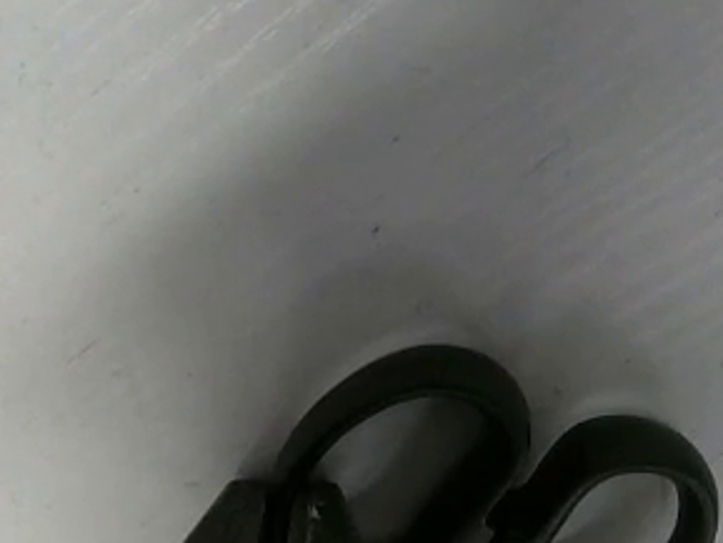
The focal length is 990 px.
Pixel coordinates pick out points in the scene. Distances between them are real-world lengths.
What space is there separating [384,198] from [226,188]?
1.9 centimetres

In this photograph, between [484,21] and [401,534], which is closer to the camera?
[484,21]

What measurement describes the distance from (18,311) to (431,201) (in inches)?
2.21

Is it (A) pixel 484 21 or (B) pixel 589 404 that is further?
(B) pixel 589 404

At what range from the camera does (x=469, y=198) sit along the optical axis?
124mm

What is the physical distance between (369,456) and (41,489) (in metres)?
0.050

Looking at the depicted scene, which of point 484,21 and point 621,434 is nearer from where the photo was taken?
point 484,21

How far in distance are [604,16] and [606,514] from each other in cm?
7.6

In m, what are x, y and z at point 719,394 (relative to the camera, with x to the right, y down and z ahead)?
(0.050, 0.017, 0.139)

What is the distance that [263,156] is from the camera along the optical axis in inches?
4.74

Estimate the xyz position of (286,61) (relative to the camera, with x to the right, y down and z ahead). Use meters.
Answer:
(-0.009, -0.024, 0.115)

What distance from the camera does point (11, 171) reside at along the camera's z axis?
0.120 meters

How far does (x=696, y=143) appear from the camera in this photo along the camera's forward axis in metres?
0.121

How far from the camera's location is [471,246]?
0.417ft

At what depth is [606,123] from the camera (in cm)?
12.0

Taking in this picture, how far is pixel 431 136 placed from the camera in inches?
4.72

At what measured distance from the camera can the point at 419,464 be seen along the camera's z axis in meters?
0.143

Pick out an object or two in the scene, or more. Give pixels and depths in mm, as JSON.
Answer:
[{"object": "scissors", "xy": [589, 534], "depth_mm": 152}]
